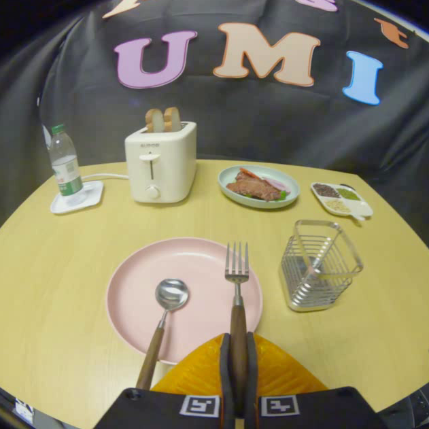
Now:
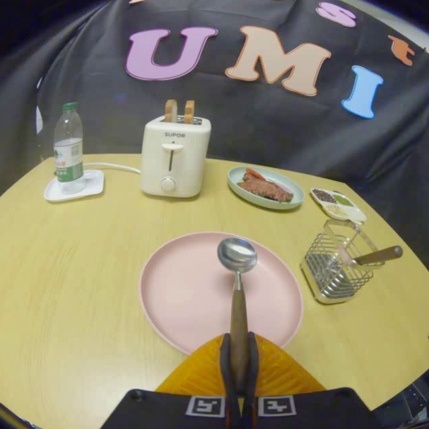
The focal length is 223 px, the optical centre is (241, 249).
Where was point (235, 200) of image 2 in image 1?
[225, 201]
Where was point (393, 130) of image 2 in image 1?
[402, 116]
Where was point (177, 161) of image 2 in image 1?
[157, 170]
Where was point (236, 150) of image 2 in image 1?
[237, 148]
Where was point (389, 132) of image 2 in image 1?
[398, 118]
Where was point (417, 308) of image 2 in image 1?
[420, 313]
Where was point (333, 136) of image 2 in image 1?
[339, 126]
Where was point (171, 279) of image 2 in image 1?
[144, 282]
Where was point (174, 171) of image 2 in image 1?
[156, 179]
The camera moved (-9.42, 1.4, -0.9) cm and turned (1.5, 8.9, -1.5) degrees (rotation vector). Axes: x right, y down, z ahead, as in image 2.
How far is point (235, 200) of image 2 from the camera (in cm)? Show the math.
Same point in image 1: (225, 201)
Lens distortion: too large to triangulate
Depth ≈ 48.6 cm
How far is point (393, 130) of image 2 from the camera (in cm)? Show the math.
Same point in image 1: (402, 116)
Lens distortion: too large to triangulate
Depth ≈ 65.7 cm
